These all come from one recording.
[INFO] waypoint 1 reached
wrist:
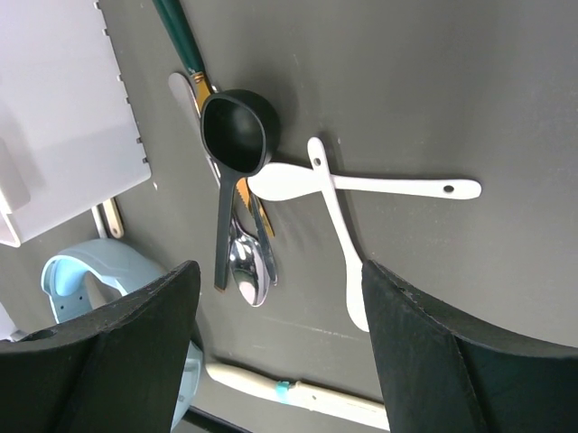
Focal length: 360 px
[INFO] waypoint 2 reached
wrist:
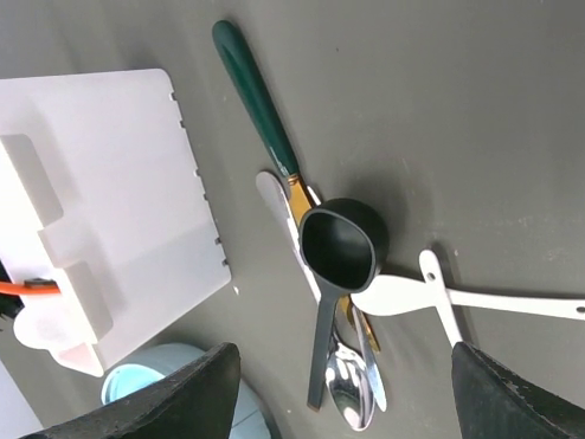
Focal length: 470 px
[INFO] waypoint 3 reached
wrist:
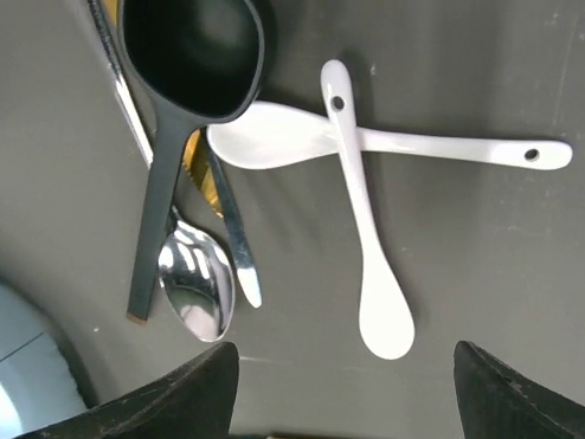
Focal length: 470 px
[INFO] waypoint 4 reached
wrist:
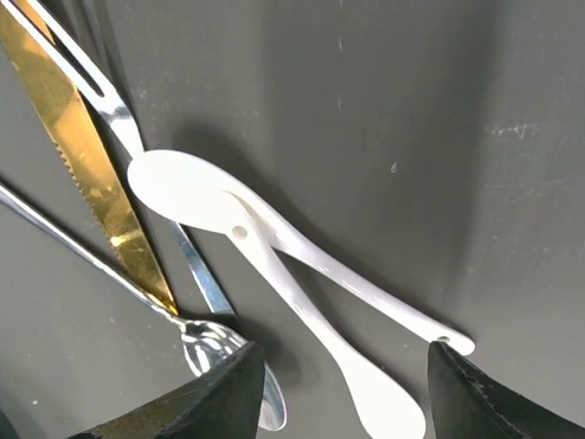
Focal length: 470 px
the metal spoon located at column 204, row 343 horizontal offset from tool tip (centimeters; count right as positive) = -5.5
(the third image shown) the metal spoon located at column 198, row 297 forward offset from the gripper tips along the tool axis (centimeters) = 5.1
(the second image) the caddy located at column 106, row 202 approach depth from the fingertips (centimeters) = 10.6
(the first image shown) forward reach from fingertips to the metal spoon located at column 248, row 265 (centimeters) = 5.9
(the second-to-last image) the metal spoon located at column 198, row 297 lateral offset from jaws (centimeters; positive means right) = -6.7
